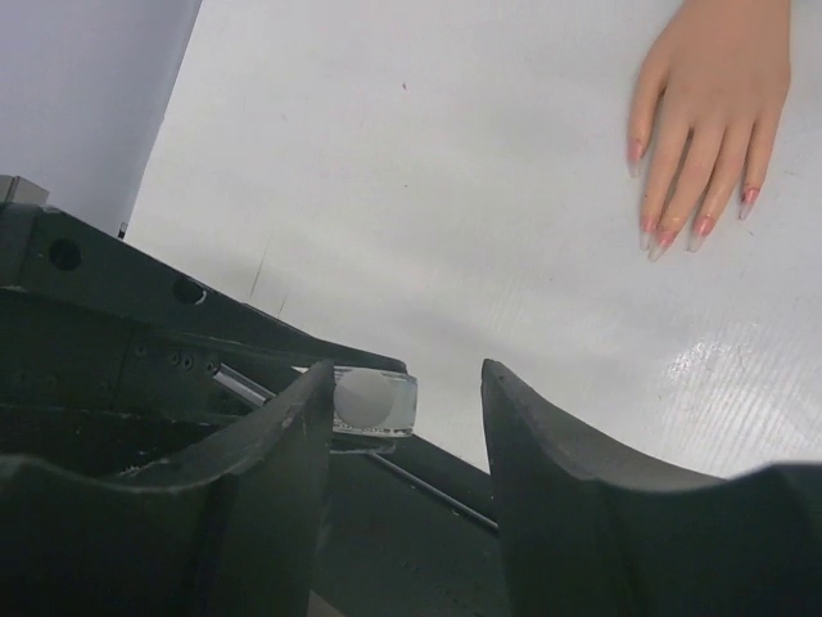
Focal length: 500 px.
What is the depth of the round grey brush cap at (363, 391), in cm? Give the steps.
Real size ≈ 1.8 cm
Edges: (363, 369), (363, 427)
Size in the image = 427 − 369 = 58 px
Distance = focal length × real size / size in the image = 500 × 1.8 / 58 = 15.5 cm
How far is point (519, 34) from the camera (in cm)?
39.7
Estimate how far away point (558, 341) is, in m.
0.368
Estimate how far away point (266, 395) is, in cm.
48.0
